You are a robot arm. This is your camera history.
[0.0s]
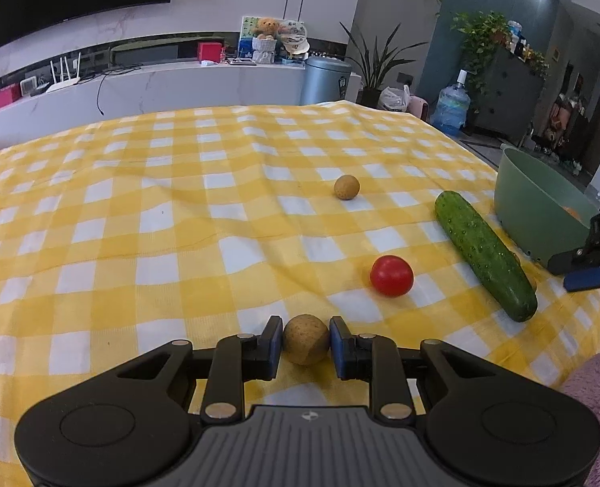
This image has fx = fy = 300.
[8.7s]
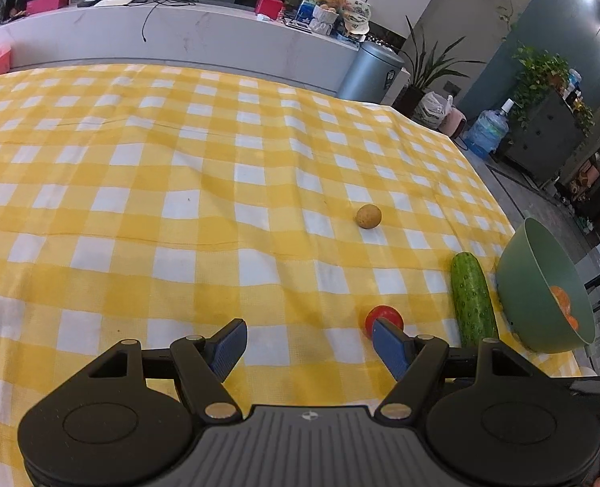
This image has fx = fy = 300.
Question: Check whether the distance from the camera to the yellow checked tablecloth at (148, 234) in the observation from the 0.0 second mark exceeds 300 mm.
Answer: No.

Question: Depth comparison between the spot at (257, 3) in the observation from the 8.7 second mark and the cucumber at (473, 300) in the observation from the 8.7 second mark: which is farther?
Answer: spot at (257, 3) in the observation from the 8.7 second mark

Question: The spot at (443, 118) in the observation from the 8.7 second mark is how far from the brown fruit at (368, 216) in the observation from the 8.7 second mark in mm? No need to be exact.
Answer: 2008

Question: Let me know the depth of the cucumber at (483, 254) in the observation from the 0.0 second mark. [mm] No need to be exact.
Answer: 216

